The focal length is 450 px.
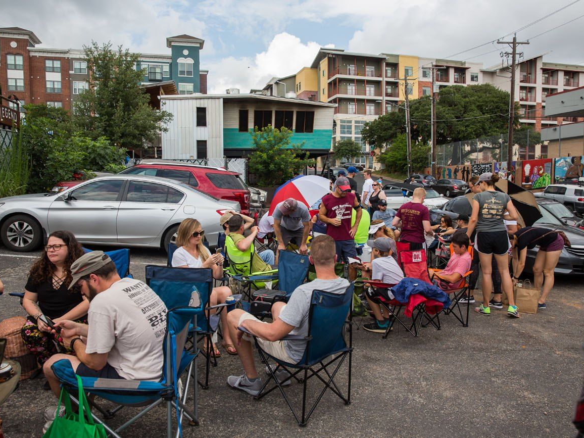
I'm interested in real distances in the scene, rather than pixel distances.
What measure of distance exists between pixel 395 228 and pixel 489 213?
1.90 metres

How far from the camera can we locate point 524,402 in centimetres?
374

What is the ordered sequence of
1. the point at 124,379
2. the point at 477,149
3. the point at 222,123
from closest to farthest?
1. the point at 124,379
2. the point at 222,123
3. the point at 477,149

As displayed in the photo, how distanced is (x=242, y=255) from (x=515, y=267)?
14.6ft

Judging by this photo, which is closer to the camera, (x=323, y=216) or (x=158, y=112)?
(x=323, y=216)

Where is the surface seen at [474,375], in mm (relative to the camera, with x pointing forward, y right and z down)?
(4252, 1721, 1475)

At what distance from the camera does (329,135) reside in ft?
104

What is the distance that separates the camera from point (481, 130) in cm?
5224

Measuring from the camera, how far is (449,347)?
16.2 feet

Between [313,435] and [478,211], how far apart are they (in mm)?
4153

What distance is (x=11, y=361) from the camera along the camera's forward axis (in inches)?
119

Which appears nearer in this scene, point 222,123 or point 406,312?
point 406,312

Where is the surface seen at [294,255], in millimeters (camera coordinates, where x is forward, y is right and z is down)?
(5207, 26, 425)

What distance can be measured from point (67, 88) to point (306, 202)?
5837 cm

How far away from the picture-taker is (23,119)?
12.4m

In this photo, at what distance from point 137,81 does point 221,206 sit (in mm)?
16311

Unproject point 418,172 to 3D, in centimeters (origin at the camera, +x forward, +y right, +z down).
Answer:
(4980, 1390, -513)

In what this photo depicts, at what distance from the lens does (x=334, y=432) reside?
3280 mm

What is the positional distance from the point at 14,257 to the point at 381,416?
282 inches

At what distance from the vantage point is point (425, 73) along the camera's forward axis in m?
74.9

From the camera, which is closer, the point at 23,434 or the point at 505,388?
the point at 23,434

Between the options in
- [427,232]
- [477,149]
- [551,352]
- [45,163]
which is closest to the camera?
[551,352]

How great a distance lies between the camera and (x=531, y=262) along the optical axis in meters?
8.02
